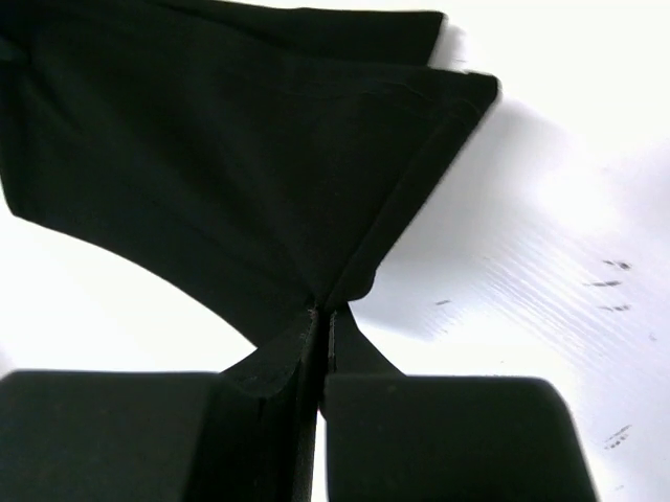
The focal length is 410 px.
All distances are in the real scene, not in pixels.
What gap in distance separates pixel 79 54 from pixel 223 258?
0.16 m

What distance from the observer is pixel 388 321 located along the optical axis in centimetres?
24.5

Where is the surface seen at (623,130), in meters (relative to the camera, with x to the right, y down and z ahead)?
(0.125, -0.053, 0.182)

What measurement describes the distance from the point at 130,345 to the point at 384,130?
263 millimetres

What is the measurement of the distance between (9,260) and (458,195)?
1.188ft

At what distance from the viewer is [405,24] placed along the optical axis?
0.635 feet

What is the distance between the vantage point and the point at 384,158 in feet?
0.63

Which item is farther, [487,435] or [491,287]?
[491,287]

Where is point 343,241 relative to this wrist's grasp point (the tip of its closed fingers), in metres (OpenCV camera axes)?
(0.006, -0.023, 0.055)

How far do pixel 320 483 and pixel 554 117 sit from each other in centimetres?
18.5

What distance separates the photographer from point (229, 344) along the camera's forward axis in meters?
0.29

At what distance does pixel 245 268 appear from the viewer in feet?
0.83

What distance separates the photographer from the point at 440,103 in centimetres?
18.1

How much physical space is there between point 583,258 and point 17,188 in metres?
0.38

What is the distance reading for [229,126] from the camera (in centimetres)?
22.8

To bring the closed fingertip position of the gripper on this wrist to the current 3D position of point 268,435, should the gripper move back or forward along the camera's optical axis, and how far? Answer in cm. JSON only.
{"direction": "back", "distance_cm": 9.8}

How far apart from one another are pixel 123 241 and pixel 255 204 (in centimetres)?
11.6

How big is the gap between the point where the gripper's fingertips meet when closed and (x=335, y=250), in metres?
0.06

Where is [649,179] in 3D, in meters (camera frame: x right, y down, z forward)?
(0.138, -0.031, 0.184)

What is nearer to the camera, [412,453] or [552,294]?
[412,453]

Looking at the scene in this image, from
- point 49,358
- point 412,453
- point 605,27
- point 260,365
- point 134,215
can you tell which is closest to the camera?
point 412,453

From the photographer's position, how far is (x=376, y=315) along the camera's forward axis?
24.6 cm

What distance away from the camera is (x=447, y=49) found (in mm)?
196

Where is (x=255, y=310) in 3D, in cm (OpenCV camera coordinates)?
(-5.5, 3.9, 25.6)

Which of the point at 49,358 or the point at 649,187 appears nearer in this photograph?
the point at 649,187

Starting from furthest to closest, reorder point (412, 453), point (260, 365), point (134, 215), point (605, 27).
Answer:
1. point (134, 215)
2. point (605, 27)
3. point (260, 365)
4. point (412, 453)

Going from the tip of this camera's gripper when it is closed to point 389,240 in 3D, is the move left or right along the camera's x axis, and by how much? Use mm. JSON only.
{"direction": "right", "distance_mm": 28}
